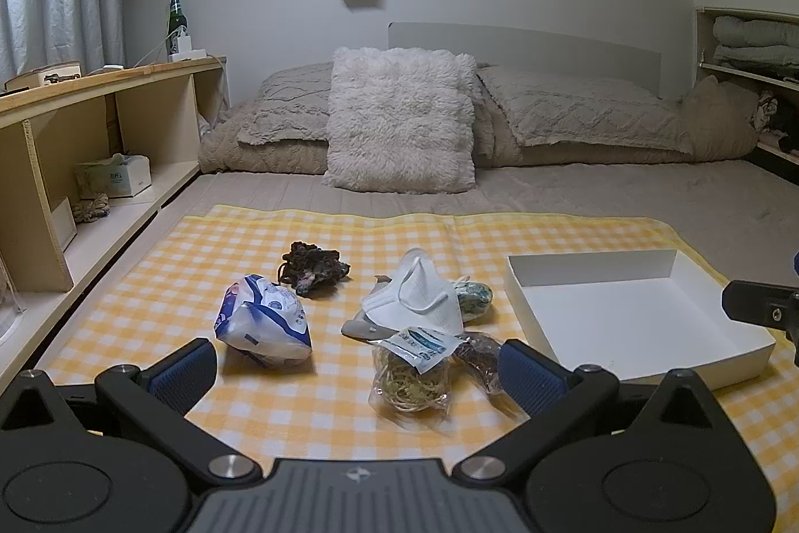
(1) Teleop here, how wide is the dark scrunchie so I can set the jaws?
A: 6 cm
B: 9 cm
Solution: B
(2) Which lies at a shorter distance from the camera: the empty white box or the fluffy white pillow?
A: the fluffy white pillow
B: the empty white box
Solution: B
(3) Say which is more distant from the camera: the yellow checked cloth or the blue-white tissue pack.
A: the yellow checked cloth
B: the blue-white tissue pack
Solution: A
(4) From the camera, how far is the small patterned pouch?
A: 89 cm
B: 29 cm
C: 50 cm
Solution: C
